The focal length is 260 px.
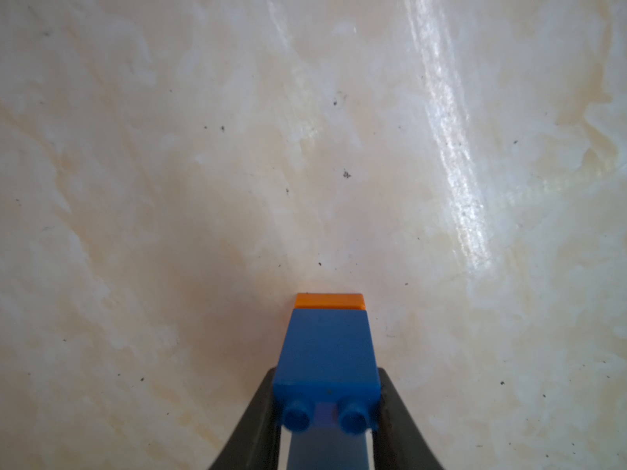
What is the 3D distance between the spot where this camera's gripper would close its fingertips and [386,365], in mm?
52

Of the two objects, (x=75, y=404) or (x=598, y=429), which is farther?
(x=75, y=404)

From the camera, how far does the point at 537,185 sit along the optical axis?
105mm

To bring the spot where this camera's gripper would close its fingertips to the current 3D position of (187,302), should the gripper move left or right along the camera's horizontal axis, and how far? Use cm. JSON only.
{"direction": "left", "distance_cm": 6.6}

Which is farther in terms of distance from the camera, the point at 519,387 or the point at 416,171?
the point at 519,387

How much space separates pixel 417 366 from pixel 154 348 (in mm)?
136

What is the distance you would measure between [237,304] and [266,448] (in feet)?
0.22

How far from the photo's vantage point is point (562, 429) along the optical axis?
0.14 m

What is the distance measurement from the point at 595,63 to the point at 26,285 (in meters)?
0.27

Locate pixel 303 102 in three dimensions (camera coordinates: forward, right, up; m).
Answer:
(0.105, -0.004, 0.050)

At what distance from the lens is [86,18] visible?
0.10m

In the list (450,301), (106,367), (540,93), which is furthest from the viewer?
(106,367)

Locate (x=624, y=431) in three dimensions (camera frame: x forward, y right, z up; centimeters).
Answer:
(13.3, 16.5, -9.7)

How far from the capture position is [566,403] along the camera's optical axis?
13.1 cm

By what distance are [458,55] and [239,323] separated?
0.14 meters

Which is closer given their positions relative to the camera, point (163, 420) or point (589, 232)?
point (589, 232)

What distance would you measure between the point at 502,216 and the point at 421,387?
0.295 ft

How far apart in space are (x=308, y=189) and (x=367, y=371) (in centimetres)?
6.9

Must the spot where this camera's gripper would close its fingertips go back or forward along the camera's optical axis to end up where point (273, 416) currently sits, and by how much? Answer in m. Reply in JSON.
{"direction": "back", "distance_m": 0.018}

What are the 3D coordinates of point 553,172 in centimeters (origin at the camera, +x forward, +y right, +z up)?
(10.3, 9.9, 2.4)

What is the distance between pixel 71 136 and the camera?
0.383ft

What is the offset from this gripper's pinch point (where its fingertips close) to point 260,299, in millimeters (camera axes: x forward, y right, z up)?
(34, -30, 20)

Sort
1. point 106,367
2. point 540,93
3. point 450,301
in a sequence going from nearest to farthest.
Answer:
1. point 540,93
2. point 450,301
3. point 106,367

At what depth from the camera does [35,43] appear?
0.11 meters

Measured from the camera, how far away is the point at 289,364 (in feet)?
0.27

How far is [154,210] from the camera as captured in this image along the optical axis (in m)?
0.12

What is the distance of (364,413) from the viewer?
72mm
